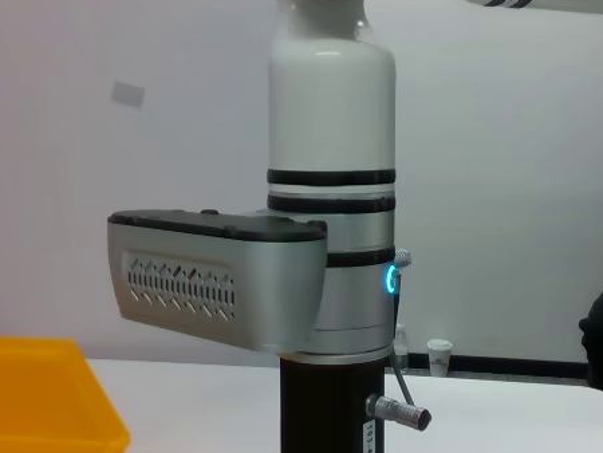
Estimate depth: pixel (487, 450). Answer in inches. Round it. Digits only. 24
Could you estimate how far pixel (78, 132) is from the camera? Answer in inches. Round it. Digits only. 32
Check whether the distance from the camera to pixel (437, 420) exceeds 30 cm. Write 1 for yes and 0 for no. 1
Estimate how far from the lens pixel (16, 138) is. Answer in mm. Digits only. 807
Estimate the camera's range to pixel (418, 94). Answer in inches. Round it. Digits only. 101
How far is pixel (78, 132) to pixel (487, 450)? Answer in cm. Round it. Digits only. 48
